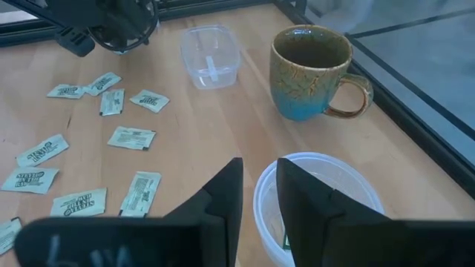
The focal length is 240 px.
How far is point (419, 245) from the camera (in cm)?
3.5
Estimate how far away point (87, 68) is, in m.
0.471
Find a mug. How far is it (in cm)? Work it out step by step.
Location: (310, 49)
Edges: (318, 26), (322, 113)
Size in the image = √((322 - 318)² + (113 - 26)²) = 87 px
True size ≈ 12.1 cm
Distance from the camera = focal length × true size / size in the image = 240 × 12.1 / 87 = 33.4 cm
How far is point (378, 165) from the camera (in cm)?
32.1
